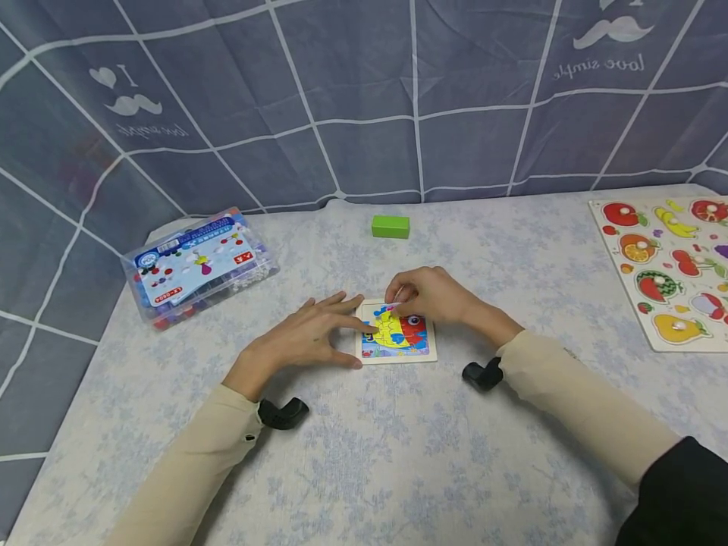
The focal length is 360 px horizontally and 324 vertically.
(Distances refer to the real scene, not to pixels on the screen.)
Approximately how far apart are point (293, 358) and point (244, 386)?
0.061 m

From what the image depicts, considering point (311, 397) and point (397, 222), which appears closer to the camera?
point (311, 397)

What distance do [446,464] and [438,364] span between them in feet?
0.417

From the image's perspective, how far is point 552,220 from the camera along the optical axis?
59.4cm

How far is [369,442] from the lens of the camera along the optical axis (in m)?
0.424

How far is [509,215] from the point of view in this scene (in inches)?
23.96

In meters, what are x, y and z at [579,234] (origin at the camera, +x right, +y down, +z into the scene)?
(0.348, -0.068, 0.569)

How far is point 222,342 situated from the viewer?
1.728ft

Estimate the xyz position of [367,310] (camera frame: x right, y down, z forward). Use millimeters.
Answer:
(5, 61, 532)

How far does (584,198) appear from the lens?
0.610m

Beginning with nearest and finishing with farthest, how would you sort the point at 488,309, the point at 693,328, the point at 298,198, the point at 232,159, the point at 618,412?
the point at 618,412, the point at 488,309, the point at 693,328, the point at 232,159, the point at 298,198

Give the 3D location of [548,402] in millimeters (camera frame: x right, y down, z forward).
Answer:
(177, 138, 338)

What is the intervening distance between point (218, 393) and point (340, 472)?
16.9 cm

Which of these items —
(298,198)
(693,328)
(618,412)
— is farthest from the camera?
(298,198)

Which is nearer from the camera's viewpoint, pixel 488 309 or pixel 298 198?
pixel 488 309

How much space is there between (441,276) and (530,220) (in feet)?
0.869

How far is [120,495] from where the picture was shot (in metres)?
0.420

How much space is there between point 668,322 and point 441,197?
1.286 ft

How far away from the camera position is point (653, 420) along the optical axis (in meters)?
0.304

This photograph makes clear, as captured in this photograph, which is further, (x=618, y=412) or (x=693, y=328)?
(x=693, y=328)

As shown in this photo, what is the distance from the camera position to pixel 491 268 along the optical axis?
1.806 feet

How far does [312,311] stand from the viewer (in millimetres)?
463

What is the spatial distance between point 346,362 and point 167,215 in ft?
1.620
